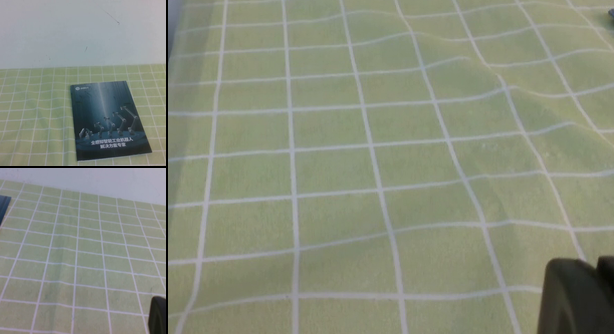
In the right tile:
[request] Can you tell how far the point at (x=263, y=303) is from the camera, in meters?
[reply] It's roughly 0.291 meters from the lens.
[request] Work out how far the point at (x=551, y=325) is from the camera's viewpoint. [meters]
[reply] Depth: 0.109 meters.
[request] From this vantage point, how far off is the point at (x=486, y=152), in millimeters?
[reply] That's 387 millimeters.
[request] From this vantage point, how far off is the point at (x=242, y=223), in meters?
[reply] Maybe 0.330 meters.
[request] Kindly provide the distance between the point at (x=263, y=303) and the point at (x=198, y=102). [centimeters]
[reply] 18.1 centimeters
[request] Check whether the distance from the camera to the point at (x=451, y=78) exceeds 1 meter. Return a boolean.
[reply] false
